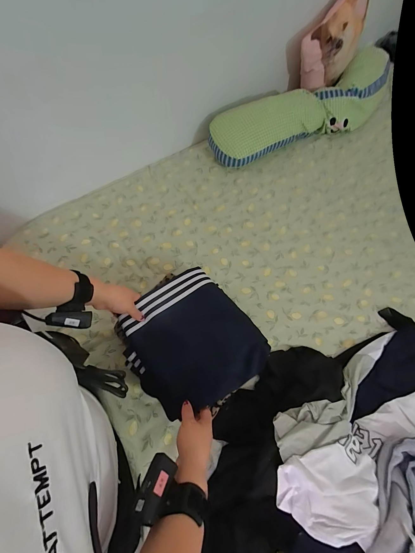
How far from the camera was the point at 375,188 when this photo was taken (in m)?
0.865

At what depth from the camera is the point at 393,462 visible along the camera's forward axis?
503 mm

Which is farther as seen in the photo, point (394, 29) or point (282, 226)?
point (394, 29)

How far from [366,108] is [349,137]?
9.6 cm

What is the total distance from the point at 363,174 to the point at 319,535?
101.0 centimetres

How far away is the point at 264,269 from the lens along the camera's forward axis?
0.741 metres

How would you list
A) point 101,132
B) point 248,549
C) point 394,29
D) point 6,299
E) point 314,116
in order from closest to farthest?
point 6,299 < point 248,549 < point 101,132 < point 314,116 < point 394,29

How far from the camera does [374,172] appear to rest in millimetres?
889

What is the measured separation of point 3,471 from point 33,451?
0.072 ft

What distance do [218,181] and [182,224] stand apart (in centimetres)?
21.3

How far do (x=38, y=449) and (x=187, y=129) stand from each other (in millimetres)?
948

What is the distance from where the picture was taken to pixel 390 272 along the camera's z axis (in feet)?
2.443

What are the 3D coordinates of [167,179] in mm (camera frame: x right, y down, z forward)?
(-145, -353, 886)

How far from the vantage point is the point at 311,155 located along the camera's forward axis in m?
0.922

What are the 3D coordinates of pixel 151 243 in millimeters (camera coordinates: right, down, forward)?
(-175, -104, 755)

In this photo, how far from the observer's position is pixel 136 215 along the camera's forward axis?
2.634 feet

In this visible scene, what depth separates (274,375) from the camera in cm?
60.8

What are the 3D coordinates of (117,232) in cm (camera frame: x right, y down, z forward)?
(-28.4, -13.7, 76.6)

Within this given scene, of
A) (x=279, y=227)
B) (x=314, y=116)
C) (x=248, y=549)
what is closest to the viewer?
(x=248, y=549)

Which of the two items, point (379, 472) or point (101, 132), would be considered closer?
point (379, 472)

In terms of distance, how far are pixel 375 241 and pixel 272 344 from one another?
1.615 feet

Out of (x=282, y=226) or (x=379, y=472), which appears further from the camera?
(x=282, y=226)

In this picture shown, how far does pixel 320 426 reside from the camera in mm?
503
